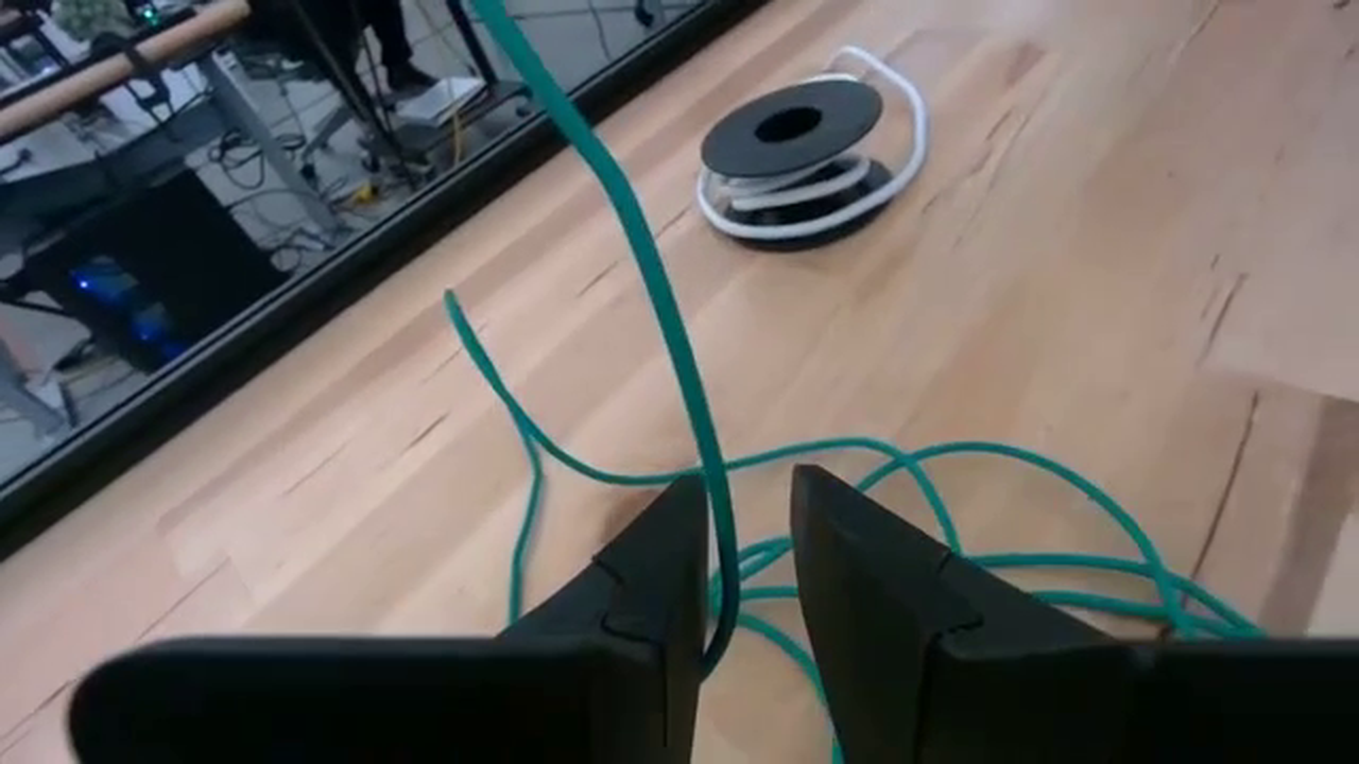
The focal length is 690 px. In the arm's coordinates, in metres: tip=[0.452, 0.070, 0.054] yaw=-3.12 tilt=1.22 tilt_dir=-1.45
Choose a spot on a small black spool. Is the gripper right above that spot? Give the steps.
Small black spool: at (803, 124)
Spot straight below the gripper: (802, 676)
Gap right in the image ≈ 0.032 m
Gap up in the image ≈ 0.193 m
Image right, in the arm's axes = (cos(yaw), sin(yaw)) = (cos(-3.12), sin(-3.12)) = (-1.000, -0.022)
Image up, in the arm's axes = (-sin(yaw), cos(yaw)) = (0.022, -1.000)
Move = gap right * image right + gap up * image up = 0.032 * (-1.000, -0.022) + 0.193 * (0.022, -1.000) = (-0.028, -0.194) m
New position = tip + move = (0.452, 0.070) + (-0.028, -0.194) = (0.424, -0.124) m
Distance to move = sqrt((-0.028)^2 + (-0.194)^2) = 0.196 m
Lined up (within 0.02 m)? 0.196 >= 0.02, so no
